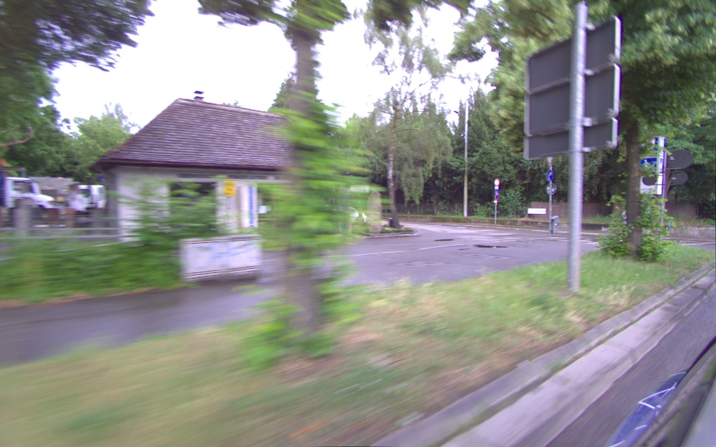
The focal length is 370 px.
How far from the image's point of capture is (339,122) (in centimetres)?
299

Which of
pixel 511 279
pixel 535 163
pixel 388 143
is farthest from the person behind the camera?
pixel 535 163

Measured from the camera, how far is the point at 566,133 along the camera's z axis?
6468 millimetres

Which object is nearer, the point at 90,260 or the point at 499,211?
the point at 90,260

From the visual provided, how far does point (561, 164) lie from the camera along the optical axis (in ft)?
93.7

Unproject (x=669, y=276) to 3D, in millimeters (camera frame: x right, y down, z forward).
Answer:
(6306, 1112, 7392)

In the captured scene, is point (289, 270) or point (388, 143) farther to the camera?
point (388, 143)

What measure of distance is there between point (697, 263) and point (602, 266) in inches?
133

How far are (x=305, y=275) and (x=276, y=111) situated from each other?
5512mm

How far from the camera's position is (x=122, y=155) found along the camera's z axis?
12205 mm

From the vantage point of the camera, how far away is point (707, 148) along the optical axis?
24.4m

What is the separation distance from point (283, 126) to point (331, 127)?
46 centimetres

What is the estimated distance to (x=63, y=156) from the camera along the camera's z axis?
6004 centimetres

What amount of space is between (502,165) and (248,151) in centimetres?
2293

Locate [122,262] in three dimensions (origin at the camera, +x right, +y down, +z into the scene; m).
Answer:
(-3.79, 0.68, 6.07)

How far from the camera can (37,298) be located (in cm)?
499

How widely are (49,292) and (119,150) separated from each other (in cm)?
855

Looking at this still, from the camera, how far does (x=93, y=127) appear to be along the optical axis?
56.3m

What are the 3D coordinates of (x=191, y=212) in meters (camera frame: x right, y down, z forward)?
(-3.14, -0.12, 7.16)

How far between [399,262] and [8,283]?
7713 mm

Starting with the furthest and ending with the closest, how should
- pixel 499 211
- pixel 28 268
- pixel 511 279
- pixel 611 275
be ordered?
pixel 499 211
pixel 611 275
pixel 511 279
pixel 28 268

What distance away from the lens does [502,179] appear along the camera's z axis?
103 ft
